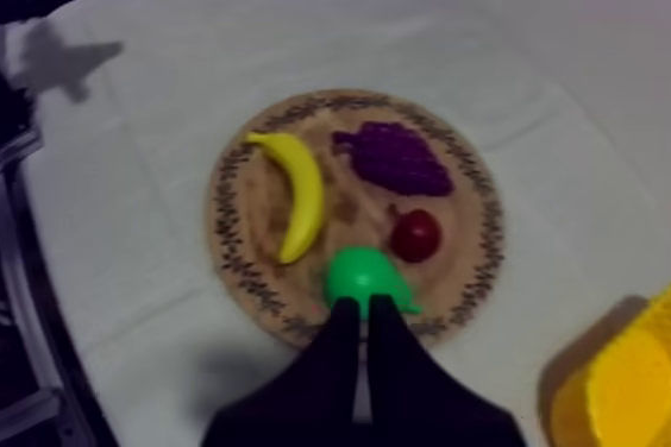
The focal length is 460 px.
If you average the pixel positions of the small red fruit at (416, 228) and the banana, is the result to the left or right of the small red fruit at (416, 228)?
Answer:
left
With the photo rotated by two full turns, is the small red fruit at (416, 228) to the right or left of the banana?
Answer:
right
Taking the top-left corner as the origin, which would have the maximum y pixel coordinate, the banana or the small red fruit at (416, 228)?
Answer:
the small red fruit
